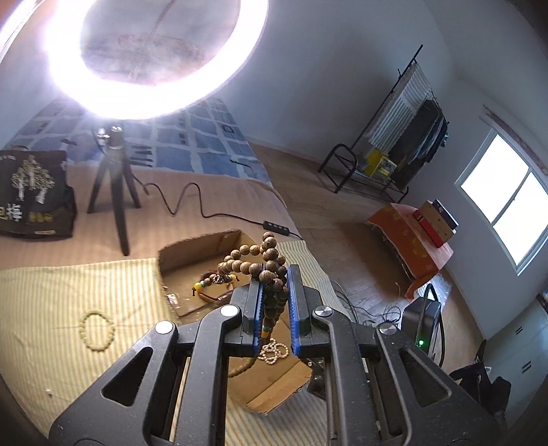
**The surface at (381, 100) or the surface at (390, 245), farther from camera?**
The surface at (381, 100)

**Find which of the surface at (399, 249) and the surface at (288, 108) lies farther from the camera.**
The surface at (288, 108)

**what depth is the surface at (215, 246) at
Answer in meters. No need to be exact.**
~0.4m

